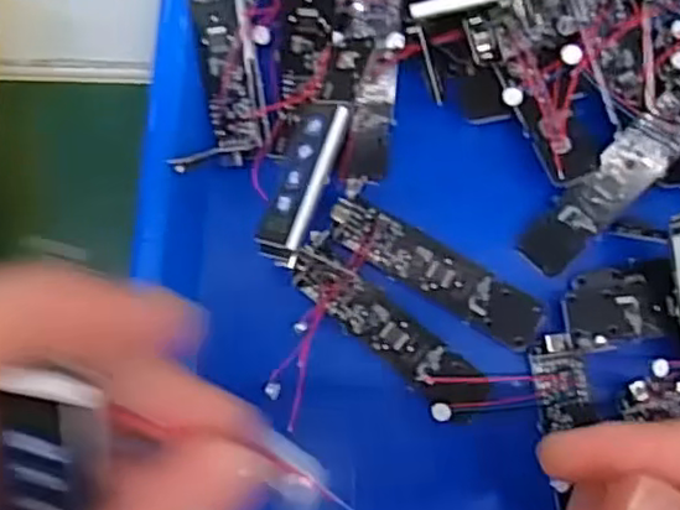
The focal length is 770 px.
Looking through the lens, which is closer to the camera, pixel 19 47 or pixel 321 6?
pixel 321 6

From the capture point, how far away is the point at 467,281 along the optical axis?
10.73 inches

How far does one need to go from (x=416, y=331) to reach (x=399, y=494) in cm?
5.7

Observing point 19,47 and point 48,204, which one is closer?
point 19,47

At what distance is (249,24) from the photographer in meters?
0.27

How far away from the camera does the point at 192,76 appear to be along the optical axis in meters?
0.27

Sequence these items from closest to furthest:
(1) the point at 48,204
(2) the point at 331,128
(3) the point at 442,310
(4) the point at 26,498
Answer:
(4) the point at 26,498 < (2) the point at 331,128 < (3) the point at 442,310 < (1) the point at 48,204

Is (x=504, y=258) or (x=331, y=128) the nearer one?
(x=331, y=128)

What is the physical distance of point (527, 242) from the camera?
0.28 metres

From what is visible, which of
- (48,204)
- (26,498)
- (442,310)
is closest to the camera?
(26,498)

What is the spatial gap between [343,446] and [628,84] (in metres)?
0.16

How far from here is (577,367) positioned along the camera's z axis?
10.59 inches

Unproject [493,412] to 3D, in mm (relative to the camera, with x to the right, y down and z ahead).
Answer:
(52, 54, 266)

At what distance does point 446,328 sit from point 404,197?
5.2 centimetres

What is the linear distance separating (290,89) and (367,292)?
0.253 ft

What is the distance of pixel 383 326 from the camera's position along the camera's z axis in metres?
0.27

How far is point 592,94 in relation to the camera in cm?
27.5

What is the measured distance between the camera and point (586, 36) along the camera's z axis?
10.60 inches

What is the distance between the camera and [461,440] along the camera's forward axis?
0.27 meters

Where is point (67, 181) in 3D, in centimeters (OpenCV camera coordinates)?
(-11.7, -3.2, 32.9)

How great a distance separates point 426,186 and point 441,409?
3.20 inches

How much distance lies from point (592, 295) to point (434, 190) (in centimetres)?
6.7

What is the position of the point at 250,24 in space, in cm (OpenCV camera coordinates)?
(-3.2, -8.2, 27.3)
